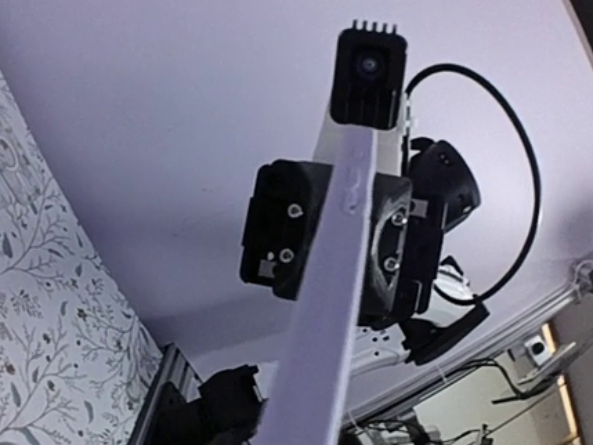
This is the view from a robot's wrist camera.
How far back from the lens is the spot at pixel x=17, y=416? Report lengths in mm. Reply in plain English. The depth of the spot at pixel x=17, y=416 is 337 mm.
How far back from the lens is the spot at pixel x=413, y=212? Report lengths in mm. Reply in plain English. The depth of the spot at pixel x=413, y=212 is 238 mm.
How far back from the lens is the spot at pixel x=169, y=354? Report lengths in mm. Reply in plain English. The depth of the spot at pixel x=169, y=354 is 727 mm.
